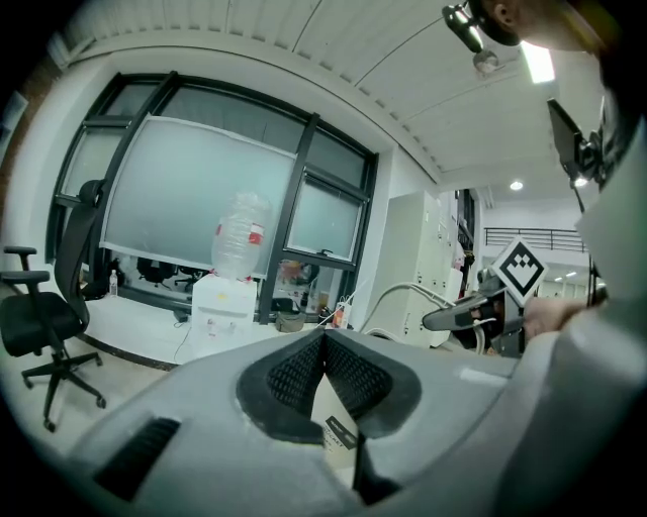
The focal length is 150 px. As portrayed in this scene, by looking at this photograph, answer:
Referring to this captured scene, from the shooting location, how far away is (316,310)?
1.842m

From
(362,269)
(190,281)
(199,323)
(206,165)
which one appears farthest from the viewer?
(362,269)

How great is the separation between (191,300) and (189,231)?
0.638 meters

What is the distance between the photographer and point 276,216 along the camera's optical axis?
1.349 meters

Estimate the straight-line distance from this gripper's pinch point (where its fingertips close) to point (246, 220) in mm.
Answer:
724

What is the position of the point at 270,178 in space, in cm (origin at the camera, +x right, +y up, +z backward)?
(-50.9, 73.4, -130.4)

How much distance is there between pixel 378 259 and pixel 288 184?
114.9 centimetres

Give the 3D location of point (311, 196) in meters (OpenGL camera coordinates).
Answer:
(-0.127, 0.601, -1.474)

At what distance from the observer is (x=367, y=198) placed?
174.8 centimetres

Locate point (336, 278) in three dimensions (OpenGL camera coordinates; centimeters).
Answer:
(14.6, -28.0, -190.8)

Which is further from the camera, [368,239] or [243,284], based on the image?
[368,239]

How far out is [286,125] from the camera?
133.0 centimetres

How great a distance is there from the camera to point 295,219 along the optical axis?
1415mm

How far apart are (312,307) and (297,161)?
163.0 cm

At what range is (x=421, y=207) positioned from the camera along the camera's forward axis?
3.964ft

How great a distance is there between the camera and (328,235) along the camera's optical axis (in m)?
1.605

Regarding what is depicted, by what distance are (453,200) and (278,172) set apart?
3500 millimetres

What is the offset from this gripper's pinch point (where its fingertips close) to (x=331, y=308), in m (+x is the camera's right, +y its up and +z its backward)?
(0.076, -0.623, -1.791)

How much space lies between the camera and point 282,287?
62.32 inches

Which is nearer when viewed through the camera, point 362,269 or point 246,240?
point 246,240

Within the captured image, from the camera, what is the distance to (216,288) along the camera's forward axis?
0.619 metres

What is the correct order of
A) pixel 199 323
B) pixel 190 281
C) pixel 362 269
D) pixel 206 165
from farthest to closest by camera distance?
1. pixel 362 269
2. pixel 190 281
3. pixel 206 165
4. pixel 199 323

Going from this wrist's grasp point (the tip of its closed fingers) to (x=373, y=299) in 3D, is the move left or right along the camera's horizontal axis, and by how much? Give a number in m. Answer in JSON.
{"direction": "right", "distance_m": 0.486}

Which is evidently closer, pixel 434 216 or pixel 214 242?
pixel 214 242

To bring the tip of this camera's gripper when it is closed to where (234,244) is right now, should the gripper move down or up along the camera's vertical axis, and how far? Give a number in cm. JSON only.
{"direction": "up", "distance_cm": 10.7}

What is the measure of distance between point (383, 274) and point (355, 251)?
1.473ft

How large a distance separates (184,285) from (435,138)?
3.392 metres
